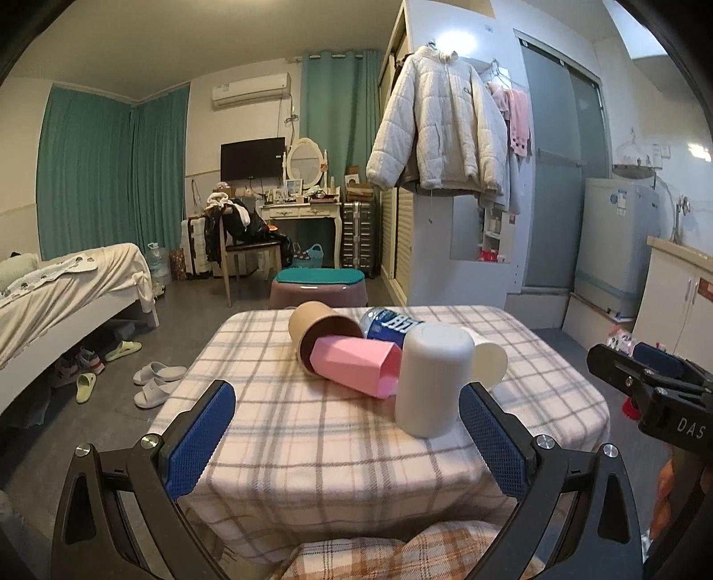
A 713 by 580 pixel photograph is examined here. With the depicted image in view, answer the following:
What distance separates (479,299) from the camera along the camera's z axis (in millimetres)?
1448

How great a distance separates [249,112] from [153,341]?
254.7 centimetres

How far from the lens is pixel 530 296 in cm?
146.3

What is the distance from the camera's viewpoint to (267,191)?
263.9 centimetres

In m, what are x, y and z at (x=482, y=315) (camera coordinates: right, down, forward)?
(0.285, 0.020, 0.523)

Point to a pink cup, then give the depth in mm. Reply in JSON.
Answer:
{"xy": [356, 364], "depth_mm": 293}

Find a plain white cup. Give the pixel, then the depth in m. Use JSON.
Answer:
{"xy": [430, 379], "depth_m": 0.227}

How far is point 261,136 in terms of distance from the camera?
8.049 ft

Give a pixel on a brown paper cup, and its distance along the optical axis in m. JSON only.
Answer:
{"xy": [319, 333], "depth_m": 0.347}

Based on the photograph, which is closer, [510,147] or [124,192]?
[510,147]

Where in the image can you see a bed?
[58, 285]

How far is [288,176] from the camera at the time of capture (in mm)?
2558

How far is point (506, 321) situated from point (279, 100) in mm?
3087

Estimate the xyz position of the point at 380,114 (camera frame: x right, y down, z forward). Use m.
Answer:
(0.353, -1.958, 2.311)

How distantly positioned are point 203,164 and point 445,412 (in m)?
3.383

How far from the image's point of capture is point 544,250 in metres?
1.383

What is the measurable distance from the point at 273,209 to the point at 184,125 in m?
1.853

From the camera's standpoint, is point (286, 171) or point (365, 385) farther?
point (286, 171)

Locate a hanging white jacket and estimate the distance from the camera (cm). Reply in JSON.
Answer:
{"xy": [439, 130], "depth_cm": 95.3}

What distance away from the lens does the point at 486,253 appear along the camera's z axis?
1527 millimetres

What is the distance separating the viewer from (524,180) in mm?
1207

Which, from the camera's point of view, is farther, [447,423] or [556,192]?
[556,192]

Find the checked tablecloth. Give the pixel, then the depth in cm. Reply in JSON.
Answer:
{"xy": [311, 428], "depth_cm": 26.4}
